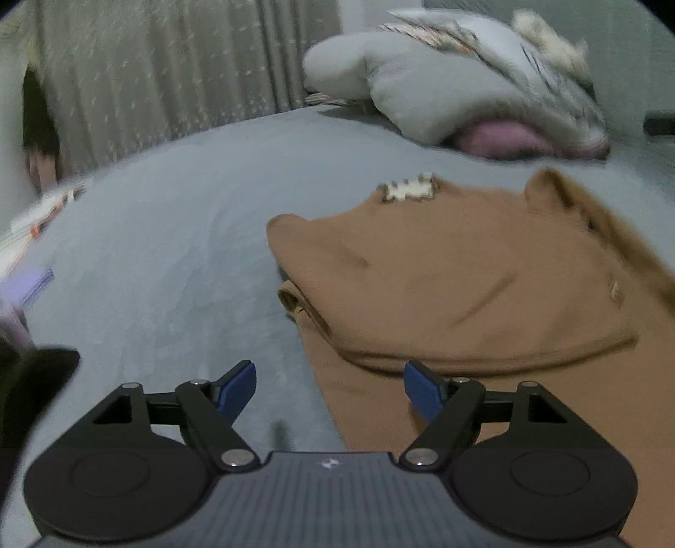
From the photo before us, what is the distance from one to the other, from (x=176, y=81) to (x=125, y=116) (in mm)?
445

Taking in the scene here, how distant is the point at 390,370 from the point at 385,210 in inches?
8.80

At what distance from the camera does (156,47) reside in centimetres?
141.8

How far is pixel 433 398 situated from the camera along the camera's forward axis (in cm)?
10.3

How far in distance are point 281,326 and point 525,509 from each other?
0.221m

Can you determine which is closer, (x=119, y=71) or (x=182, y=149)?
(x=182, y=149)

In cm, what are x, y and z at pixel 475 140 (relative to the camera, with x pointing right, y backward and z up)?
(29.0, -52.6, 30.0)

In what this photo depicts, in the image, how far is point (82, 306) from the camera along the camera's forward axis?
300 millimetres

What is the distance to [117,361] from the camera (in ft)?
0.752

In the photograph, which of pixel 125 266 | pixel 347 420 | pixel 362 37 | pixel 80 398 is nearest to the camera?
pixel 347 420

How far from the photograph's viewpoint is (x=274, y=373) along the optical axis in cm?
21.2

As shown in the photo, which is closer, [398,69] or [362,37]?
[398,69]

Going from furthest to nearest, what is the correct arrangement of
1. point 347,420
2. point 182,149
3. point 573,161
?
1. point 182,149
2. point 573,161
3. point 347,420

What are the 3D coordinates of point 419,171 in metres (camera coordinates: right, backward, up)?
(0.150, -0.484, 0.199)

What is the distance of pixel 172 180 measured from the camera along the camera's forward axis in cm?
62.8

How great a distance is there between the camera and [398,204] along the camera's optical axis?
1.207ft

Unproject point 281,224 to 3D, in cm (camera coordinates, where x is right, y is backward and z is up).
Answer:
(-4.6, -29.2, 6.4)

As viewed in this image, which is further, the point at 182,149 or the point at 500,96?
the point at 182,149

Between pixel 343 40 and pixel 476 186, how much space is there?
2.394ft

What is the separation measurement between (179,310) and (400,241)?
226 millimetres

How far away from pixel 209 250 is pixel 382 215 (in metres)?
0.205

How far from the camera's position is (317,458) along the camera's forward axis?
0.196 feet

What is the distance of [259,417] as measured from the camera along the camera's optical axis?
0.186 m
